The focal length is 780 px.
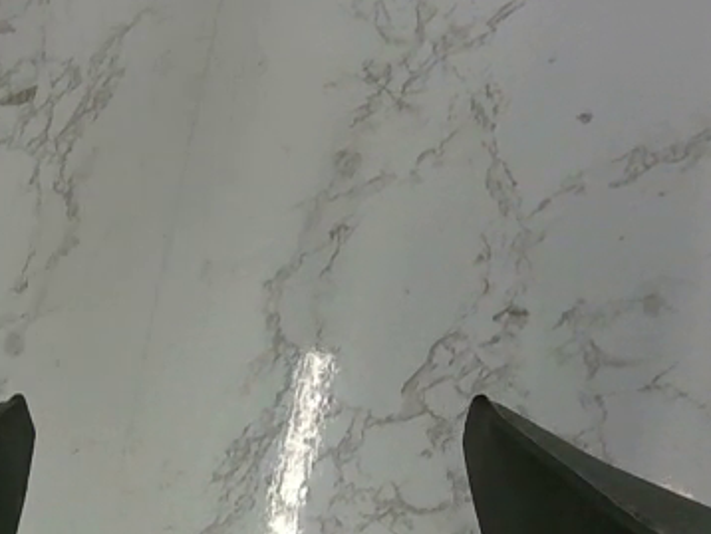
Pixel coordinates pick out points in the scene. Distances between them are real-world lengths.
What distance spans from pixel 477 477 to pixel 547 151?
0.659ft

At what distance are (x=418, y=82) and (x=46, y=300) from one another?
0.209 metres

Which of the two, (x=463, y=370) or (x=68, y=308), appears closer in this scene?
(x=463, y=370)

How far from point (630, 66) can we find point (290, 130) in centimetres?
14.0

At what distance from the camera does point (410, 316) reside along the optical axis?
32.4 centimetres

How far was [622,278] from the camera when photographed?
0.997ft

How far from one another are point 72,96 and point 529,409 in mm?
273

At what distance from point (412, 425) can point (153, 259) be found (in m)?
0.145

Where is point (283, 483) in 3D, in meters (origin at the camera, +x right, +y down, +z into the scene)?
(-0.031, 0.093, 0.327)

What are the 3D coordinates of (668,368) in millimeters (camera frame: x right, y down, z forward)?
(112, 37, 294)

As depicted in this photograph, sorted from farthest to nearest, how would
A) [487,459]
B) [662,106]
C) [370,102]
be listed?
[370,102] → [662,106] → [487,459]

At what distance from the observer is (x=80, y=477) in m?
0.356

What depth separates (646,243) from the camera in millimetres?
304

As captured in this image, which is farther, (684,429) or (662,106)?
(662,106)

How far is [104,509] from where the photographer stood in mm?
350

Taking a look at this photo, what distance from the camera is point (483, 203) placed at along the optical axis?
0.324 m

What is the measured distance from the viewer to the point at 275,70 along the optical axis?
36.3cm

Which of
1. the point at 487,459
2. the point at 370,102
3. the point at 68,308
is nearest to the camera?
the point at 487,459

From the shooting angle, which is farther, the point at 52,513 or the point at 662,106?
the point at 52,513

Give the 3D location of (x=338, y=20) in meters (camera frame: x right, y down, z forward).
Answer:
(-0.008, -0.110, 0.358)

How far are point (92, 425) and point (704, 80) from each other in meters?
0.297

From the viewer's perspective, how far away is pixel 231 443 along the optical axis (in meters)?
0.337

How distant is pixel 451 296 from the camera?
32.1 centimetres
